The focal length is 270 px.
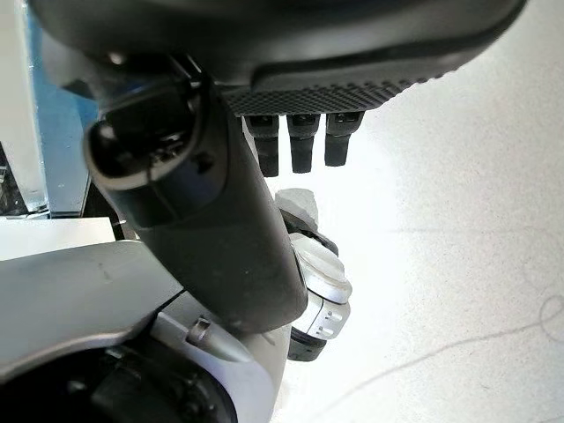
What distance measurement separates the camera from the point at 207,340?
0.314 ft

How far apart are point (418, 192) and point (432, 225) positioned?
7.6cm

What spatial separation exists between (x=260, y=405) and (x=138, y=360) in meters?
0.05

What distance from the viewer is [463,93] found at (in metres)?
0.58

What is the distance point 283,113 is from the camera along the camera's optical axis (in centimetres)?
9.7

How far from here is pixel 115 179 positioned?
0.173 ft

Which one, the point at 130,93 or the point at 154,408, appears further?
the point at 154,408

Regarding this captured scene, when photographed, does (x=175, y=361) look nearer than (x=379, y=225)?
Yes

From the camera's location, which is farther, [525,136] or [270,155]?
[525,136]

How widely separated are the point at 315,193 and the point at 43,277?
1.805ft

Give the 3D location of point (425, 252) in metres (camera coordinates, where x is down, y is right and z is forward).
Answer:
(0.070, 0.311, 0.580)

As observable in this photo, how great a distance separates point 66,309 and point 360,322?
607mm

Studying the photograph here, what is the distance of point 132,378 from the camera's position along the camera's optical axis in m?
0.08

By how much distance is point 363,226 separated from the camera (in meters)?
0.60

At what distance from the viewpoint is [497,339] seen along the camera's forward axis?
55.5cm

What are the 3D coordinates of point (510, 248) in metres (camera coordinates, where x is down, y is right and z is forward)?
(0.060, 0.474, 0.555)

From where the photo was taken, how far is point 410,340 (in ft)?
1.92

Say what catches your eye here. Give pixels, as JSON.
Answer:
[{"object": "floor", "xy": [457, 220]}]
